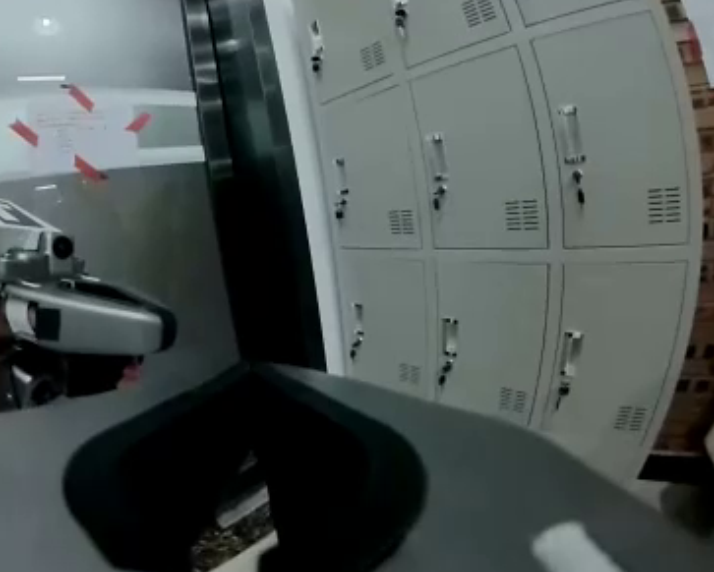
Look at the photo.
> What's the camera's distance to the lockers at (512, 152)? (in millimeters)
Depth: 589 millimeters.
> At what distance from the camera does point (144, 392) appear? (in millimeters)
I'd estimate 744 millimeters.
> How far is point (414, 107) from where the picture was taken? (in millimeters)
I'd estimate 661 millimeters.
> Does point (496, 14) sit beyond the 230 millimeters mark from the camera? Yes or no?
Yes.
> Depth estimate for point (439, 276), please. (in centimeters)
Depth: 78.6 centimeters.
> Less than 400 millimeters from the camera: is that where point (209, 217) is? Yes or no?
No.
